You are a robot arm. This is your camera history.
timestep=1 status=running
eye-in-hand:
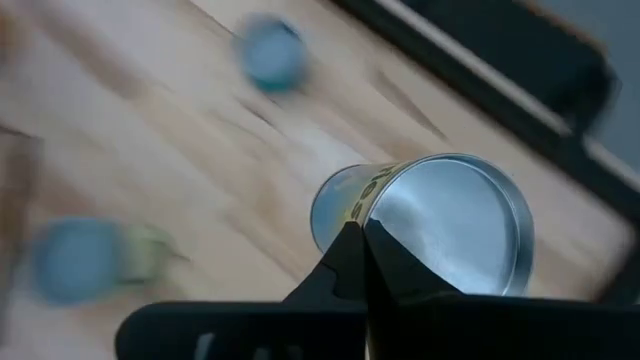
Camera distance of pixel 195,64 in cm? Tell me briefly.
The camera is 36.7 cm from pixel 195,64.
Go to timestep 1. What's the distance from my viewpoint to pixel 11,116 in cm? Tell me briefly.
Roughly 35.9 cm from the viewpoint.
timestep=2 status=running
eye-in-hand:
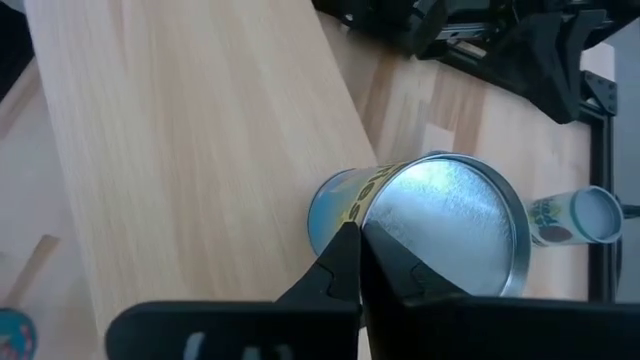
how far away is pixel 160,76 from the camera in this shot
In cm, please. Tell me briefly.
Roughly 22.0 cm.
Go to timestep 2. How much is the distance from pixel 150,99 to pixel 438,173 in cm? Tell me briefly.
19.1 cm
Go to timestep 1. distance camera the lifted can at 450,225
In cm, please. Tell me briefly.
13.3 cm from the camera.
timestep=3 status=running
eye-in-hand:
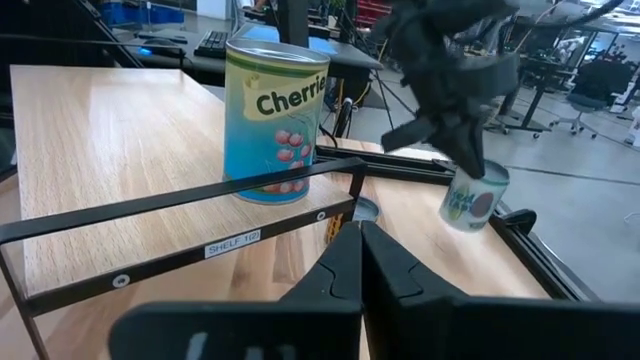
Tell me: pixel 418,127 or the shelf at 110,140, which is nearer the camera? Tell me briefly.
The shelf at 110,140 is closest.
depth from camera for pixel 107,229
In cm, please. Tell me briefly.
It's about 18.1 cm away.
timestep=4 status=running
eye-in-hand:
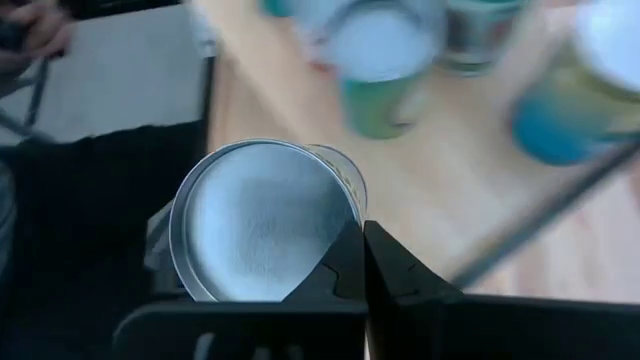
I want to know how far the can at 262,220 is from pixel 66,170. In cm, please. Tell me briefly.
roughly 52.1 cm
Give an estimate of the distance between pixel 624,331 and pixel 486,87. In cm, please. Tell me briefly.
About 25.1 cm, straight-line.
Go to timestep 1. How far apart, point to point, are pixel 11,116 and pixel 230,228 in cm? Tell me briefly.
roughly 28.6 cm
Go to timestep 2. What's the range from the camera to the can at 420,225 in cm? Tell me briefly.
Roughly 12.8 cm from the viewpoint.
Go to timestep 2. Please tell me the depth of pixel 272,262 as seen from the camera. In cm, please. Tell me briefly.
It's 20.5 cm away.
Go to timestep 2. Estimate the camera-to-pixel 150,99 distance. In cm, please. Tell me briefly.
21.4 cm or so.
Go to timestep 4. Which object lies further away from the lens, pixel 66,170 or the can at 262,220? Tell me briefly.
Pixel 66,170 is deeper.
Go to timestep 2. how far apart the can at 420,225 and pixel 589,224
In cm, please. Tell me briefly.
34.4 cm or so.
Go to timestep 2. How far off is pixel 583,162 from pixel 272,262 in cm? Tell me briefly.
About 51.7 cm apart.
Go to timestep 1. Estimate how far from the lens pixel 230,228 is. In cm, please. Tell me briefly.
Around 32.6 cm.
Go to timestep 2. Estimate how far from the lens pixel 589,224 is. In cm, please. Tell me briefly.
Somewhere near 35.6 cm.
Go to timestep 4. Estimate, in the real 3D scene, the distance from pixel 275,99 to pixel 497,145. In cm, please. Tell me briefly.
approx 18.4 cm
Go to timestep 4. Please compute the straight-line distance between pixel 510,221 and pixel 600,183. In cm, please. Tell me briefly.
roughly 6.7 cm
